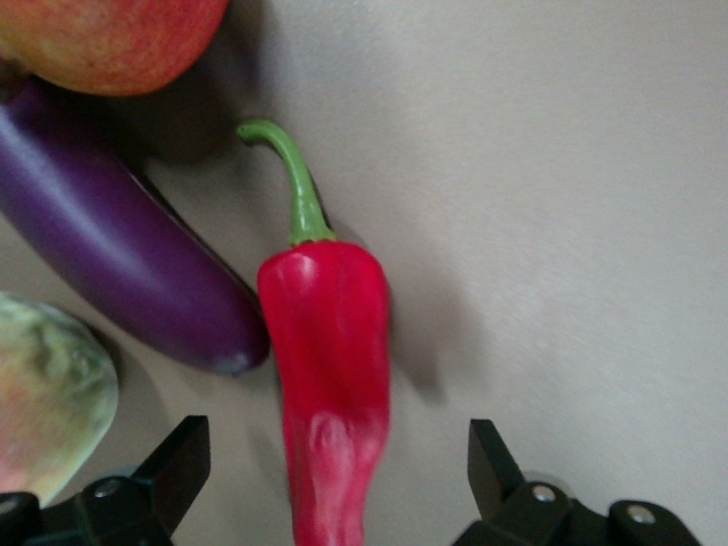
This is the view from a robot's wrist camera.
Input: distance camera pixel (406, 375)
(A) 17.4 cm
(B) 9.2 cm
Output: A
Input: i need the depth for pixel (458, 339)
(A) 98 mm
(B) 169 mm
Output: B
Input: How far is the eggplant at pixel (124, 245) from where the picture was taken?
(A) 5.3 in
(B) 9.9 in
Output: A
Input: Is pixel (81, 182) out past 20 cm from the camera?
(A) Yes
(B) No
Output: B
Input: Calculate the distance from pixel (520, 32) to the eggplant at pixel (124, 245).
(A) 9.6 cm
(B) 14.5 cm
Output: B
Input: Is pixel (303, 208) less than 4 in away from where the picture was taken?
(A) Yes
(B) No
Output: B
